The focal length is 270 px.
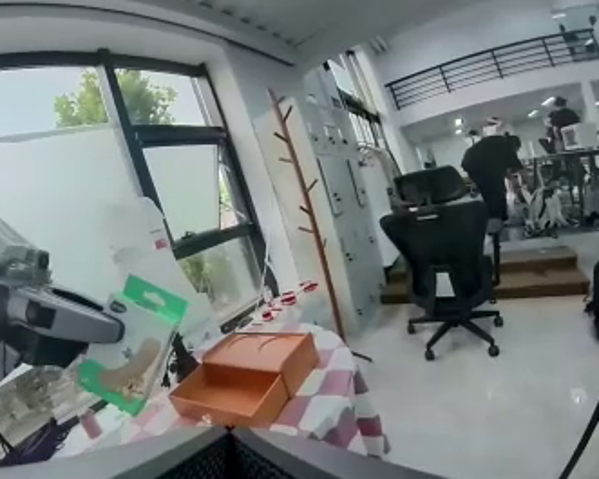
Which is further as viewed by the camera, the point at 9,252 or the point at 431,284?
the point at 431,284

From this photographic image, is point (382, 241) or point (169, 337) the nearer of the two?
point (169, 337)

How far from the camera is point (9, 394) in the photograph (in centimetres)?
70.9

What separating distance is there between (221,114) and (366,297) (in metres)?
1.937

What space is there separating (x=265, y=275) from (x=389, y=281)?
1.323 metres

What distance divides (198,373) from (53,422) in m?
1.115

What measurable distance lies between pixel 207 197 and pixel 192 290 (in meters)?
1.560

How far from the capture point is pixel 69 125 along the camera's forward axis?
4.114 ft

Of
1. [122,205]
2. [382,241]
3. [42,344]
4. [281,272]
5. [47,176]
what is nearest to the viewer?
[42,344]

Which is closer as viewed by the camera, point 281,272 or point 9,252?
point 9,252

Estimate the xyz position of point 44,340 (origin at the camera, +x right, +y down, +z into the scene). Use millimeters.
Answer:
(-241, 89, 177)

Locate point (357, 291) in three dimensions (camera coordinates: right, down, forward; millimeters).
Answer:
(453, 393, 2114)

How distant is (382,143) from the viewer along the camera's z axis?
551.6 centimetres

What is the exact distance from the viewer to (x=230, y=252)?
87.61 inches

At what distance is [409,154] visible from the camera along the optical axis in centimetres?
560.2

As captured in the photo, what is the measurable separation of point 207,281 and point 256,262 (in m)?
0.525

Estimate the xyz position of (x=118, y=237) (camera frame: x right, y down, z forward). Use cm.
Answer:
(-68.8, -3.0, 91.3)

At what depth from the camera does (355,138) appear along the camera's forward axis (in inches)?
109.00

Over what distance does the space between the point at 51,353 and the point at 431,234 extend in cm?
146.7

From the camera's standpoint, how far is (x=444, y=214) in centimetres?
124.0

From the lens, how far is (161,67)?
1.869 m

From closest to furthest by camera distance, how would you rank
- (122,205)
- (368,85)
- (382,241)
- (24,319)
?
(24,319), (122,205), (382,241), (368,85)

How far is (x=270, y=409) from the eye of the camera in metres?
0.423
